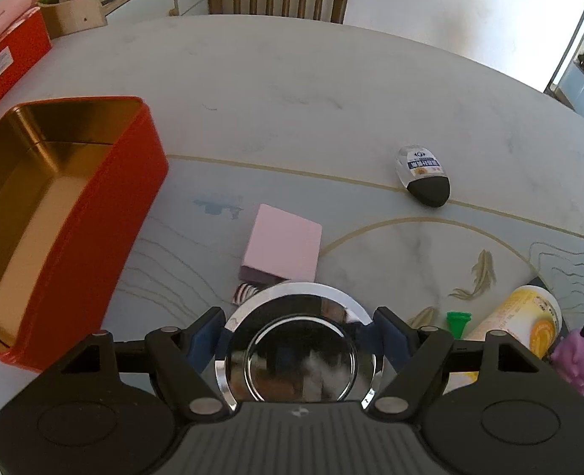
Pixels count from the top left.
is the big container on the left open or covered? it's open at the top, with no lid on it.
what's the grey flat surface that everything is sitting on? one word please table
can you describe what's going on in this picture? a black gripper is reaching over a grey table, with a round silver-rimmed object with a dark face between its fingers. a pink block sits just beyond it, a small silver and black item is farther back, and a yellow and white thing lies to the right. on the left there's a red container with a tan inside.
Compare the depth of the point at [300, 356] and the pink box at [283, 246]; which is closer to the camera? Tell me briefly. I'd say the point at [300, 356].
